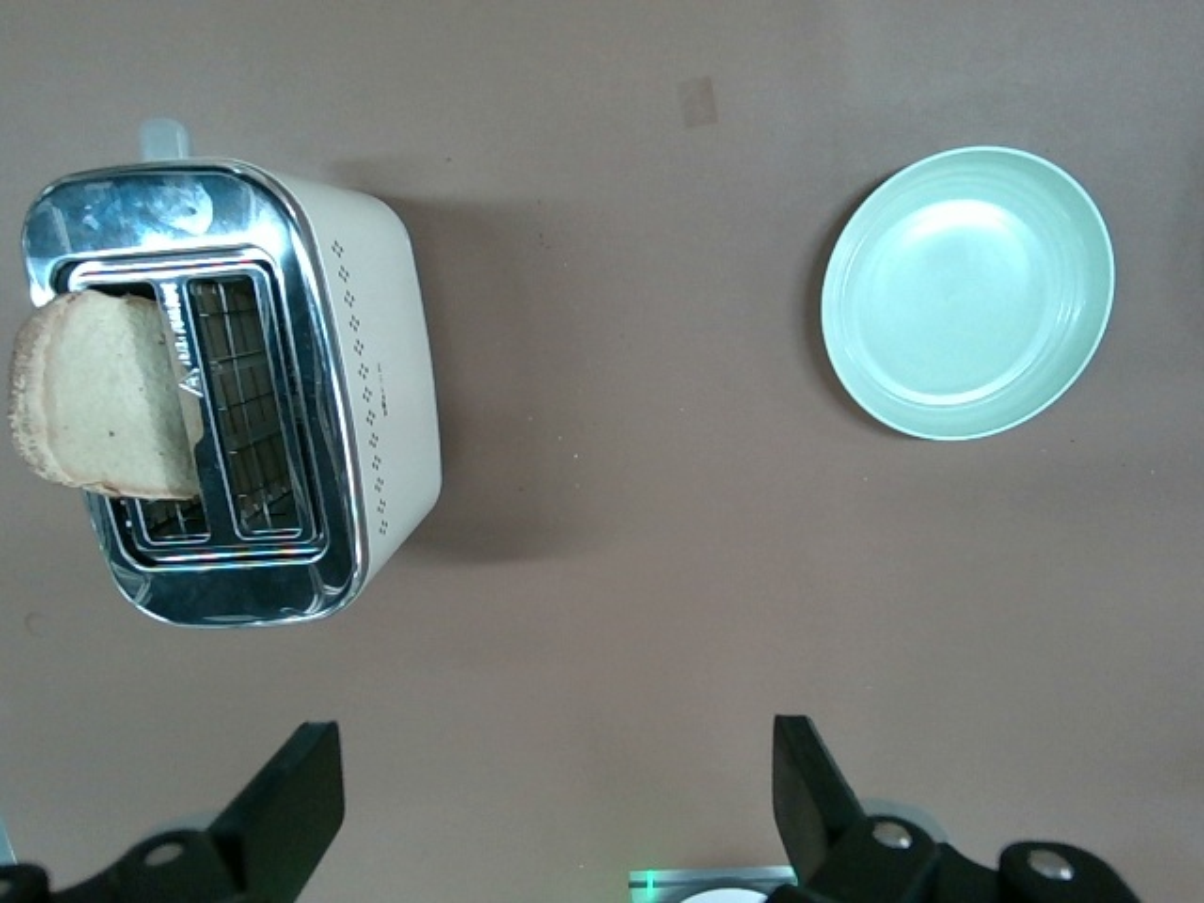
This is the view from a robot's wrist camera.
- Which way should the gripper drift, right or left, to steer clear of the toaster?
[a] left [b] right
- b
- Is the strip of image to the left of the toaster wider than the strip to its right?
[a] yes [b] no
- b
